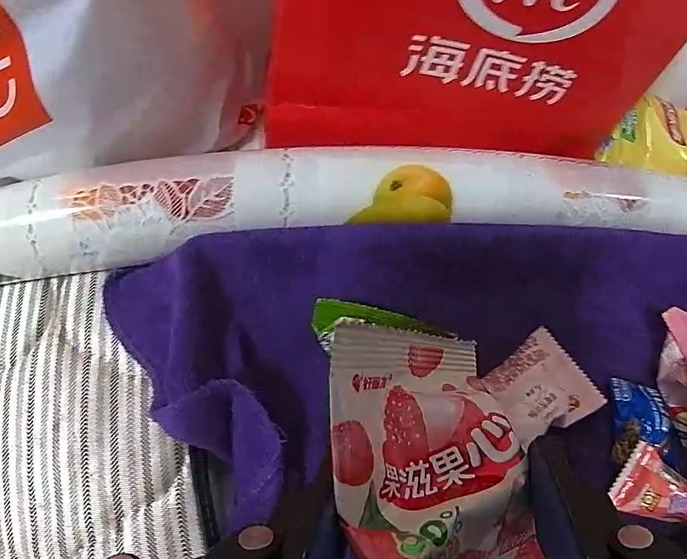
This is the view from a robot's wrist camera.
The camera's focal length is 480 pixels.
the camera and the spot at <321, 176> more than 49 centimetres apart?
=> No
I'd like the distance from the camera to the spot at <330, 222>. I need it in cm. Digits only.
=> 22.1
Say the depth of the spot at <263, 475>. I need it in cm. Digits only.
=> 17.2
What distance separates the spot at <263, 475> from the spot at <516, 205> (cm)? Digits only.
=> 17.9
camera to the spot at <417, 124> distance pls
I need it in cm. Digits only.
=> 26.0
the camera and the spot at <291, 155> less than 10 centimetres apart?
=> No
